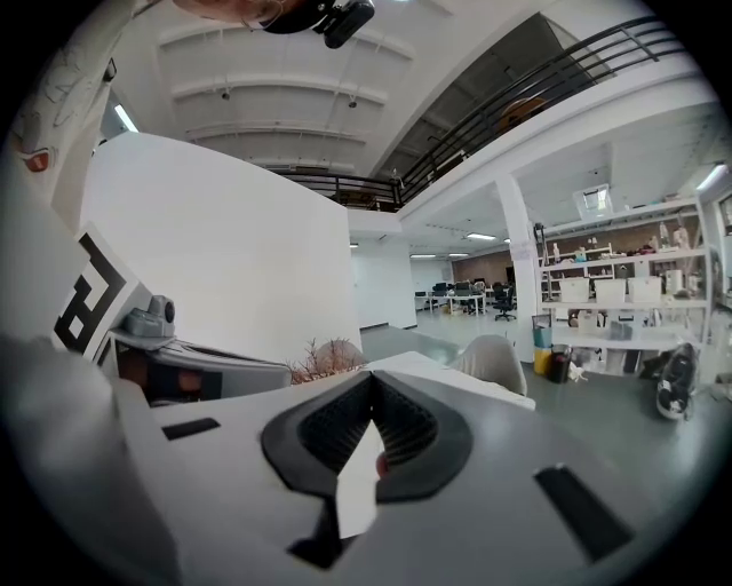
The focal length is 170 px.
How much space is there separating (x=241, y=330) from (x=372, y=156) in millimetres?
5938

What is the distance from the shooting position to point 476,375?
0.830m

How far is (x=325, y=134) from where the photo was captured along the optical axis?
420.7 cm

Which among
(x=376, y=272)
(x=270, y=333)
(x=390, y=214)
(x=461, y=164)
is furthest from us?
(x=376, y=272)

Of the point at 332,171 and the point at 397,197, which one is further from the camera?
the point at 332,171

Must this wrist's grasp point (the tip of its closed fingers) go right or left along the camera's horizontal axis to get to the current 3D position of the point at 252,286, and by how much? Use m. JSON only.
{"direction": "left", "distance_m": 0.838}

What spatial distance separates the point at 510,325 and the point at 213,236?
17.844 ft

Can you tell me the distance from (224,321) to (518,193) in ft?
10.292

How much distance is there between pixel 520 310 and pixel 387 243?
3934 millimetres

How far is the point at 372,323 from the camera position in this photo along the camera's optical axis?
15.746ft

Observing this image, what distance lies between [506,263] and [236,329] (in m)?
6.751

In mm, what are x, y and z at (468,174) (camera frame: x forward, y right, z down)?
(2018, 1447, -1655)

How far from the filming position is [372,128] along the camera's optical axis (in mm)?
4270

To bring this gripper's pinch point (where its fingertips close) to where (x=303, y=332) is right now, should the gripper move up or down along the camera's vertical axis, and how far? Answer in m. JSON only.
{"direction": "down", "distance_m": 0.304}

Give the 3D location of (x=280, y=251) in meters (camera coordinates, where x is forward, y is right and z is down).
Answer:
(1.291, -0.708, -0.306)

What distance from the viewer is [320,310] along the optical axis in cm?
147.4

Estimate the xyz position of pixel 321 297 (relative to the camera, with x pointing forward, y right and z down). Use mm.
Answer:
(1500, -411, 72)

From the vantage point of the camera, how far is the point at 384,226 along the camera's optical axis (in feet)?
12.475

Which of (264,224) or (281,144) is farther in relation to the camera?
(281,144)

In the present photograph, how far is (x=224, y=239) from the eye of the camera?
1.005 m

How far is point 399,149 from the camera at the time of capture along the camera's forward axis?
4853 millimetres

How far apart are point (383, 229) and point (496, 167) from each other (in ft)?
8.332

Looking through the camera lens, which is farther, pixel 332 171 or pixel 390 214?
pixel 332 171

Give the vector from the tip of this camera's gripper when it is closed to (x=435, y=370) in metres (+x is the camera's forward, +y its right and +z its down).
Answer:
(0.612, 0.314, 0.320)

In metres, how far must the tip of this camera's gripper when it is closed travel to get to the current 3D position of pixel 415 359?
0.855

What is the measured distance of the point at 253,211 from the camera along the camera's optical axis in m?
1.154

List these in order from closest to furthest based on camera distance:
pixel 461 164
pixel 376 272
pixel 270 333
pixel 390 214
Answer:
pixel 270 333
pixel 461 164
pixel 390 214
pixel 376 272
